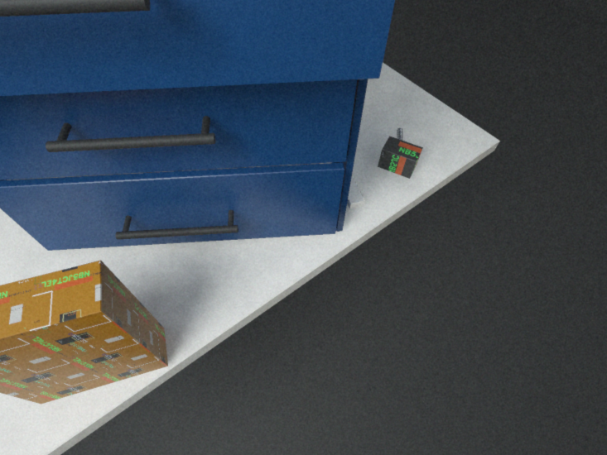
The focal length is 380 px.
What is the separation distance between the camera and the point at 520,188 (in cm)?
153.3

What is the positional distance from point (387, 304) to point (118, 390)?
0.930 meters

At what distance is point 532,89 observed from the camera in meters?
1.873

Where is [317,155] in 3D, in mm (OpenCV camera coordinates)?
(17, -86, 453)

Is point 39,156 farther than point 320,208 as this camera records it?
No

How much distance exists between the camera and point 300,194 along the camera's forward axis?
51.4cm

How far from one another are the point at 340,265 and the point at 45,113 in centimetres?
107.0

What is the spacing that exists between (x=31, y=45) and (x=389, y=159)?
0.540 m

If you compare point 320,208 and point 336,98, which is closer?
point 336,98

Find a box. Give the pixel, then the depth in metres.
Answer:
[60,334], 0.345 metres

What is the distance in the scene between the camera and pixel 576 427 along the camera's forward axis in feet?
3.511

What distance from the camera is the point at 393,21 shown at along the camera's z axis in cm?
221.4

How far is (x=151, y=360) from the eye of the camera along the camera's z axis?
467 mm

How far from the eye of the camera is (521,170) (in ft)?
5.195

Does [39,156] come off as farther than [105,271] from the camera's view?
Yes

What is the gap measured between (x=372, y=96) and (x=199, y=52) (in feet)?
2.021

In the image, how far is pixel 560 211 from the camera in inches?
57.92

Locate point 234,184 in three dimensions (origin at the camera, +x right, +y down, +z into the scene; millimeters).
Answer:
(-89, -56, 485)
